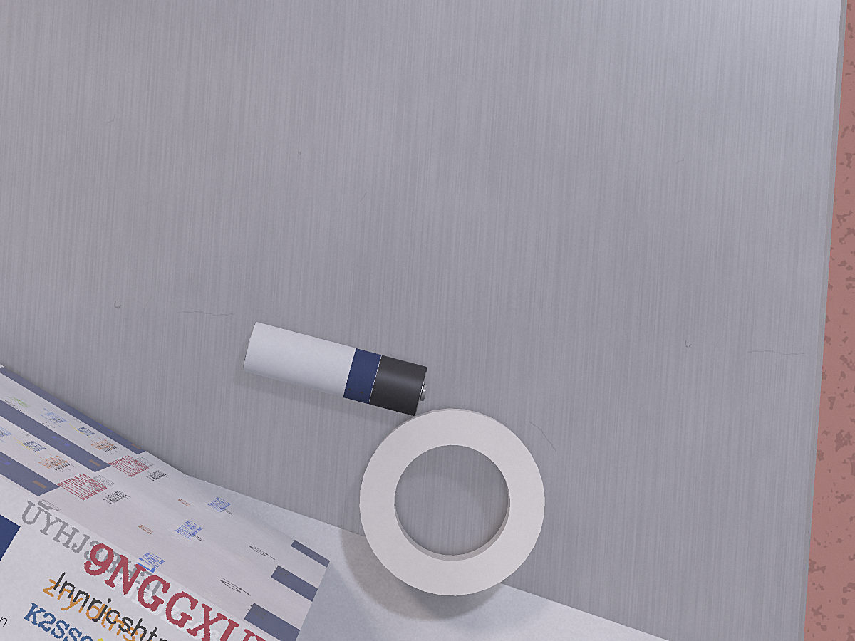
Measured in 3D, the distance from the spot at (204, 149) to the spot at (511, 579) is 150 millimetres.
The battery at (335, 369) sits 756 millimetres from the camera.
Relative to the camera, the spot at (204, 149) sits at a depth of 771 millimetres.
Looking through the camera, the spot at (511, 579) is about 770 millimetres away.
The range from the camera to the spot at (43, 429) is 674 millimetres.
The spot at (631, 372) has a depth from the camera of 771 millimetres.
